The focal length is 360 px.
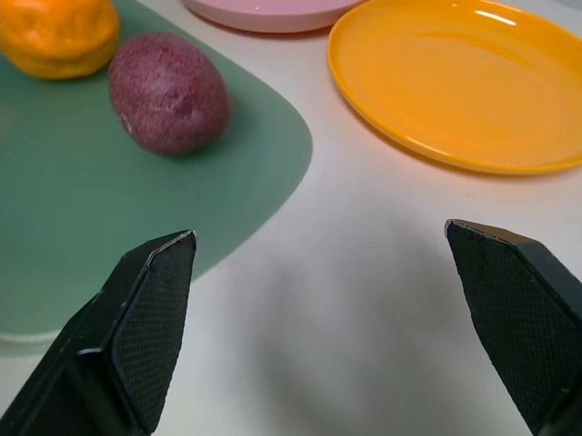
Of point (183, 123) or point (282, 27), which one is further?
point (282, 27)

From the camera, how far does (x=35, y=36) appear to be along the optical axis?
19.4cm

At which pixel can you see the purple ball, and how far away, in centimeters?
(168, 91), 16.5 centimeters

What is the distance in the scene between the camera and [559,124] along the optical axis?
23.7cm

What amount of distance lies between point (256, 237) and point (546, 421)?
13.6 cm

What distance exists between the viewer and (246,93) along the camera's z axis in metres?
0.248

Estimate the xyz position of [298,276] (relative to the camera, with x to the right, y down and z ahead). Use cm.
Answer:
(0.6, 2.8, 17.0)

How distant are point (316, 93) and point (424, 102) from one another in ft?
0.248

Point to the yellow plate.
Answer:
(454,85)

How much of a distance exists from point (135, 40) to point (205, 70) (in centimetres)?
3.7

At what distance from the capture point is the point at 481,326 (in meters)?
0.083

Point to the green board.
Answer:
[108,208]

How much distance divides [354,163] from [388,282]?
79 mm

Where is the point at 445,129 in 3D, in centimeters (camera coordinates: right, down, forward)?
(10.4, -5.8, 23.3)

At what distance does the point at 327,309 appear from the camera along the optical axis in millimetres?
161

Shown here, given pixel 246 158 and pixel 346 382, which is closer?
pixel 346 382

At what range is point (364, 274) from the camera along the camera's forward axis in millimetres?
172

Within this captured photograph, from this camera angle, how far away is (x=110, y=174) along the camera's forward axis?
197 millimetres

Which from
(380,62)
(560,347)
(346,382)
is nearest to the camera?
(560,347)

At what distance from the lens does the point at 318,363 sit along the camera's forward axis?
146mm
